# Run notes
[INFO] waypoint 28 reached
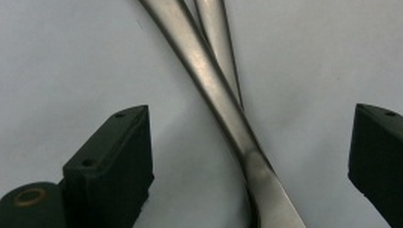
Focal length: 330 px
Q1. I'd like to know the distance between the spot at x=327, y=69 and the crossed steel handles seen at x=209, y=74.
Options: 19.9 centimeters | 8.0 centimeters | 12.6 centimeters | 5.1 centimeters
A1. 5.1 centimeters

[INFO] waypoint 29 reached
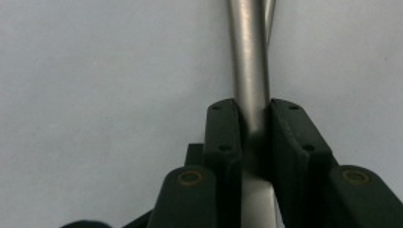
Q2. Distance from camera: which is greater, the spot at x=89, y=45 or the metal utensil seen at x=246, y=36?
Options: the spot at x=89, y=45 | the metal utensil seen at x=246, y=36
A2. the spot at x=89, y=45

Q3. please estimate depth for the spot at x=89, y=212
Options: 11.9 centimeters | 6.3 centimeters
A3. 11.9 centimeters

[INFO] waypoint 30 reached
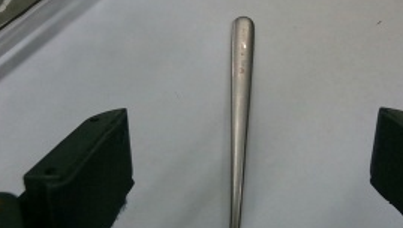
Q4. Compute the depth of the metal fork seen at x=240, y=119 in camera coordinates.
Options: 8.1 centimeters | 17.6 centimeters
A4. 17.6 centimeters

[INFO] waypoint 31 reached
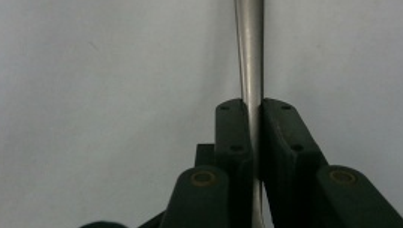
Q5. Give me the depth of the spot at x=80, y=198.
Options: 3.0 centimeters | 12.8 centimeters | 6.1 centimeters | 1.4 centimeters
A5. 12.8 centimeters

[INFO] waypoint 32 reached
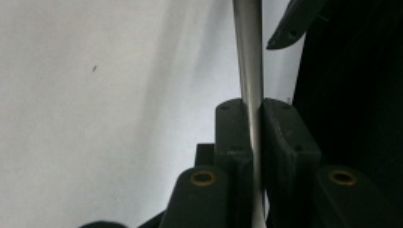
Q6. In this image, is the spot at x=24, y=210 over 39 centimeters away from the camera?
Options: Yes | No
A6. No

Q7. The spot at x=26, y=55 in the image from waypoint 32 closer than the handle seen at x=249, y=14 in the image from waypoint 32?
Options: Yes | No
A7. No

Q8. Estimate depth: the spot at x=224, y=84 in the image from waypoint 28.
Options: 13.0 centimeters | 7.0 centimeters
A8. 13.0 centimeters

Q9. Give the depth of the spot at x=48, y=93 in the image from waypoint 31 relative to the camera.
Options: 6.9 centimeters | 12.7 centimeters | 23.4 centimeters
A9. 12.7 centimeters

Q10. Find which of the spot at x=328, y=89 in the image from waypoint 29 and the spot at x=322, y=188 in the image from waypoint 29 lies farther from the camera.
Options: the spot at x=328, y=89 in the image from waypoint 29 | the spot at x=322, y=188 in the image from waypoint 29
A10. the spot at x=328, y=89 in the image from waypoint 29

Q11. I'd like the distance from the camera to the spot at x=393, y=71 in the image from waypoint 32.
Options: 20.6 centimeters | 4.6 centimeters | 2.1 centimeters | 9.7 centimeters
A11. 20.6 centimeters

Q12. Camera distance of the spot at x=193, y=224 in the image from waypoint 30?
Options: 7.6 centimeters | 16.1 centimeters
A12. 16.1 centimeters

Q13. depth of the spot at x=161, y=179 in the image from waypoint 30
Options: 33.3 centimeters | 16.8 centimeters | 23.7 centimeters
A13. 16.8 centimeters

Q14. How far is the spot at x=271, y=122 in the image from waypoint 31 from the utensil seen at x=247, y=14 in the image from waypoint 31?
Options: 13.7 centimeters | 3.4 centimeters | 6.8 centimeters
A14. 3.4 centimeters

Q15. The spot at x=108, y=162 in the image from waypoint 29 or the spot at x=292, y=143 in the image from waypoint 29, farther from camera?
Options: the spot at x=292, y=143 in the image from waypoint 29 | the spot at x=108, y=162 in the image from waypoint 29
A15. the spot at x=108, y=162 in the image from waypoint 29

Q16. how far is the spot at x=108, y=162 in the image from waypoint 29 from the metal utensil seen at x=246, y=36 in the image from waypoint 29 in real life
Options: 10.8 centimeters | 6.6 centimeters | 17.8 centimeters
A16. 6.6 centimeters

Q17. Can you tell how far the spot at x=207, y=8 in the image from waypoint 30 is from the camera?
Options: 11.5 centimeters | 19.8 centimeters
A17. 19.8 centimeters

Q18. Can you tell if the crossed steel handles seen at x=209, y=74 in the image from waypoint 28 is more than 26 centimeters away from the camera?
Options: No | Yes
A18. No

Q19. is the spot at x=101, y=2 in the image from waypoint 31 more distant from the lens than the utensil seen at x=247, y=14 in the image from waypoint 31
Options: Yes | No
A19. Yes

